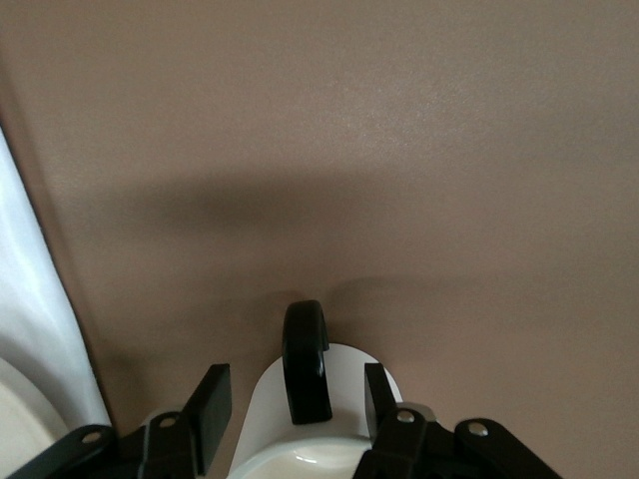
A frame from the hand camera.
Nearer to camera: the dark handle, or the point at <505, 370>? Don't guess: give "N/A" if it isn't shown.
The dark handle

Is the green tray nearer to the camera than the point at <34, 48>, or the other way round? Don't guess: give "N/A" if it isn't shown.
N/A

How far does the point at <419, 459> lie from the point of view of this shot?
9 centimeters

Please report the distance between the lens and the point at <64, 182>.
21 centimeters

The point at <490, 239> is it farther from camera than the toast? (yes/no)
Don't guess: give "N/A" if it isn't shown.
N/A

